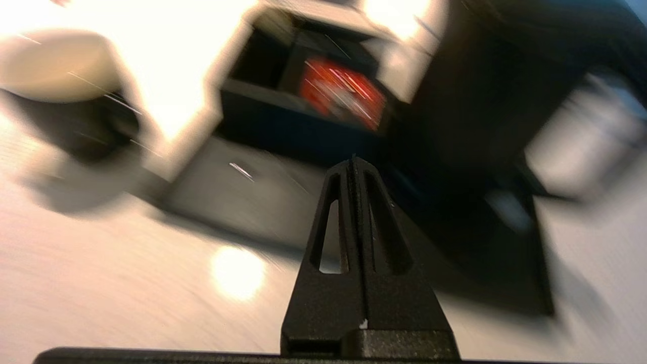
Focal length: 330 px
Please tell me whether pixel (21, 193) or the kettle at pixel (484, 101) is farther from the camera. Return JSON.
Answer:
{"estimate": "pixel (21, 193)"}
Which has the lower depth value, pixel (208, 339) or pixel (444, 191)? Return JSON.
Answer:
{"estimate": "pixel (208, 339)"}
Between pixel (273, 60) and pixel (59, 218), which is further from where the shot was taken? Return JSON.
Answer:
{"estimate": "pixel (273, 60)"}
